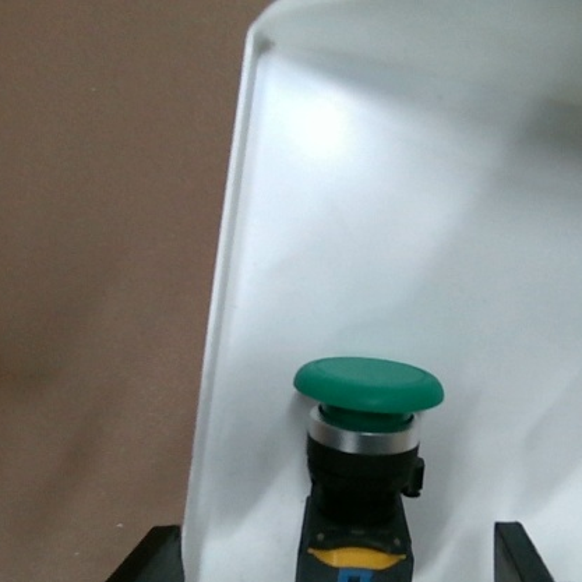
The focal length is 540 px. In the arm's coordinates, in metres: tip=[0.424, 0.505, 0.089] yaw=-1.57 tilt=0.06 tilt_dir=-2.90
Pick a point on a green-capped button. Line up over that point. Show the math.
Green-capped button: pixel (359, 473)
Where the gripper would land: (339, 511)
Offset right in the image ≈ 0.006 m
Offset up in the image ≈ 0.012 m
Image right, in the arm's axes = (cos(yaw), sin(yaw)) = (cos(-1.57), sin(-1.57)) = (0.001, -1.000)
Image up, in the arm's axes = (-sin(yaw), cos(yaw)) = (1.000, 0.001)
Move = offset right × image right + offset up × image up = 0.006 × (0.001, -1.000) + 0.012 × (1.000, 0.001) = (0.012, -0.006) m
Target = tip + move = (0.424, 0.505) + (0.012, -0.006) = (0.436, 0.499) m
Length of the move = √(0.012² + (-0.006)²) = 0.013 m
Lined up before moving (within 0.02 m)? 0.013 < 0.02, so yes
